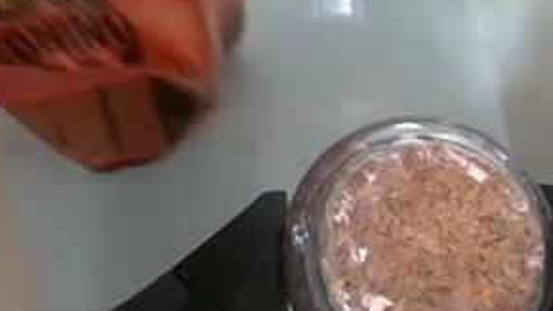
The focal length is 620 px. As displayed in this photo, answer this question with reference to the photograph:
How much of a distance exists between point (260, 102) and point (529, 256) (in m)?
0.087

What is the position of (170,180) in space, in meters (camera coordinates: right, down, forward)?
(-0.025, 0.006, 0.155)

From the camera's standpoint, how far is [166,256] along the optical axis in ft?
0.516

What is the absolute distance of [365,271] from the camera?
0.078 metres

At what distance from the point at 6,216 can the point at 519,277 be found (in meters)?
0.125

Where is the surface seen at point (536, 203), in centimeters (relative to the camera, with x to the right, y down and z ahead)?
(3.4, 0.6, 7.9)

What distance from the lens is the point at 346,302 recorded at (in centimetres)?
7.8

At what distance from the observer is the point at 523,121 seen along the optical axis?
15.1 cm

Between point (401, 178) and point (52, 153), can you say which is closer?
point (401, 178)

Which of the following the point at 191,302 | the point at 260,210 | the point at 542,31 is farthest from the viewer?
the point at 542,31

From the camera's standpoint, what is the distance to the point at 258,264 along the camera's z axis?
0.260 feet

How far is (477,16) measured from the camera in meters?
0.149

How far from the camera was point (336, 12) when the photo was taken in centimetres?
14.9

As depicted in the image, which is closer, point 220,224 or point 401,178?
point 401,178

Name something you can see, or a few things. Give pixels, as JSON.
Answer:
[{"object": "small glass spice jar", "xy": [418, 256]}]

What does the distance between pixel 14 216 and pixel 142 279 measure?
34 millimetres

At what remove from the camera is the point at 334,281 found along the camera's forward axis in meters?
0.079

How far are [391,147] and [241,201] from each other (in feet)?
0.256
